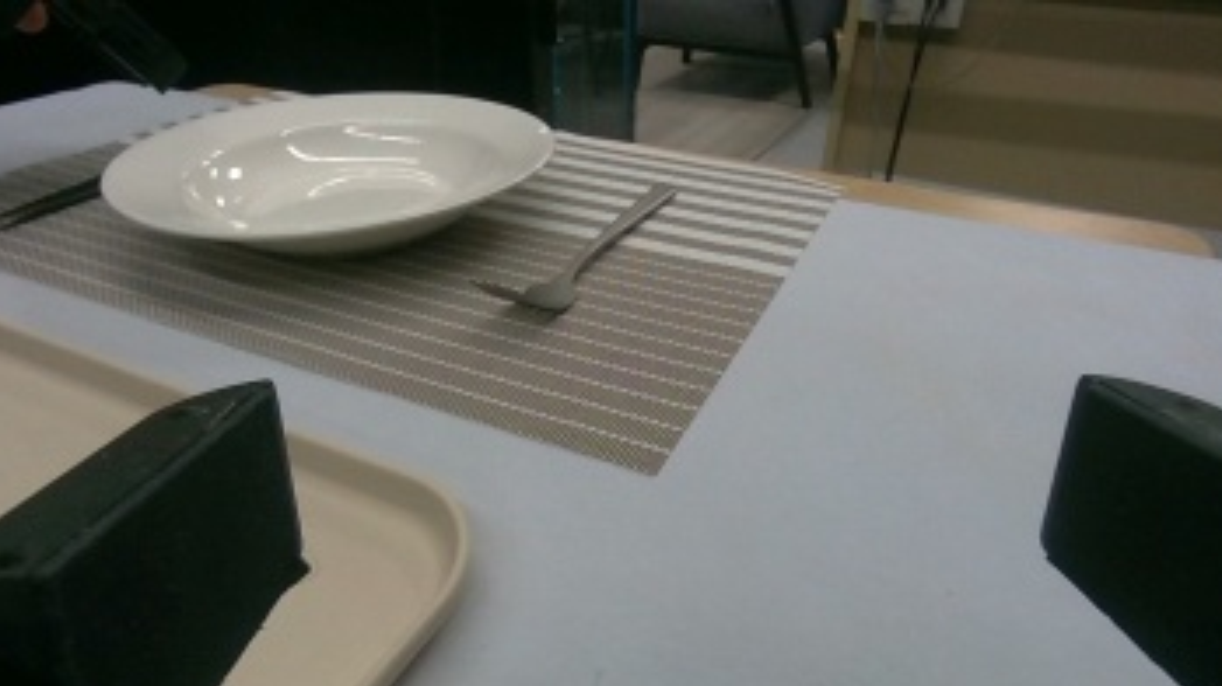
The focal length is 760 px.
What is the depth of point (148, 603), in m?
0.062
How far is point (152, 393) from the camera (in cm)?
25.2
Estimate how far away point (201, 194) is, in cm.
37.6
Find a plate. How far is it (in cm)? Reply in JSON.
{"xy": [330, 166], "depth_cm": 43.2}
